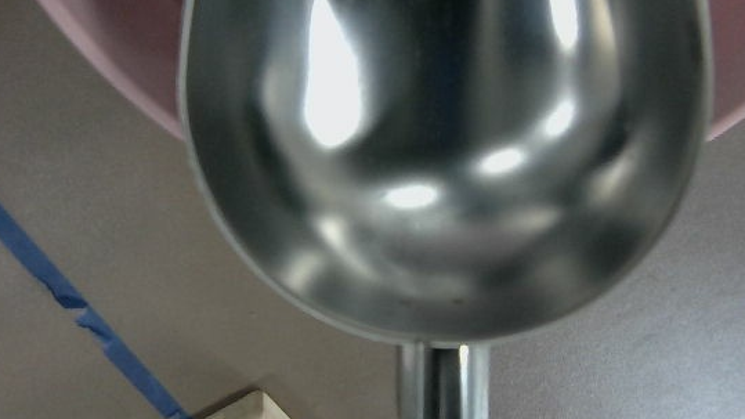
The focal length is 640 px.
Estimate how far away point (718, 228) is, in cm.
30.2
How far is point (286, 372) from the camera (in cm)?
30.0
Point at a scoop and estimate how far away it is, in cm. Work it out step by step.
Pixel: (445, 86)
Edges: (202, 186), (684, 186)
Apparent span = 684 - 202 = 482 px
Real span ≈ 9.4 cm
Distance = focal length · real span / apparent span = 640 · 9.4 / 482 = 12.5 cm
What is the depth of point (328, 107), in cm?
13.1
